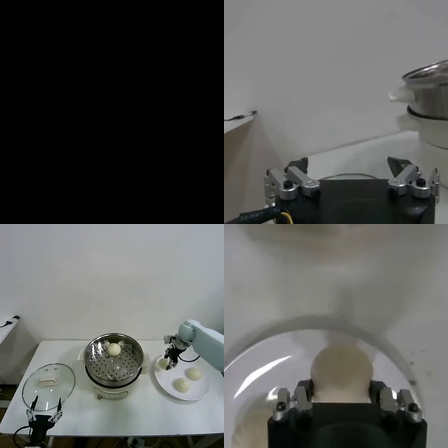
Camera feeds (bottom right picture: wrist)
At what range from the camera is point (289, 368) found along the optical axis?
290mm

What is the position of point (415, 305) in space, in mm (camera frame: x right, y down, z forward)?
(130, -50, 329)

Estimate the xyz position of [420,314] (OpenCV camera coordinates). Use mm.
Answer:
(139, -35, 329)

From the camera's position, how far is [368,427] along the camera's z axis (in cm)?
13.1

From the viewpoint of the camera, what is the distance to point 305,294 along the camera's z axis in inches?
12.15

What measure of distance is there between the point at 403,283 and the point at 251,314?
9.66 inches

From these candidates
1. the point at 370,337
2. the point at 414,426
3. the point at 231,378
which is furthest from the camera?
the point at 370,337

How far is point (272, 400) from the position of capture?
289mm

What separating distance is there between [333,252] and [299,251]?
5.5cm

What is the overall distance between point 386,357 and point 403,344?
0.039 metres

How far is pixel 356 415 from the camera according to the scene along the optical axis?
0.149 metres

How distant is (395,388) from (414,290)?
0.160m

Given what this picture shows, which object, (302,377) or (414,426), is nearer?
(414,426)

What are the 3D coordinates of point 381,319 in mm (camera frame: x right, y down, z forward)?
(72, -27, 322)

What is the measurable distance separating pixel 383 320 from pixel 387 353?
0.177 ft

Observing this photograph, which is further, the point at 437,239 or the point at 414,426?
the point at 437,239

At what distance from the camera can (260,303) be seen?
0.986ft

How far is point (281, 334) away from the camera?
11.11 inches

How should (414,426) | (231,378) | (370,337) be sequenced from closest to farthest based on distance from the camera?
1. (414,426)
2. (231,378)
3. (370,337)

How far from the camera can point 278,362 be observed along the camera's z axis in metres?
0.287

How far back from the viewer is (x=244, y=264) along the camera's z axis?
11.83 inches

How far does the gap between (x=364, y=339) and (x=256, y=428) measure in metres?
0.206

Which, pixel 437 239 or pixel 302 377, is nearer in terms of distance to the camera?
pixel 302 377
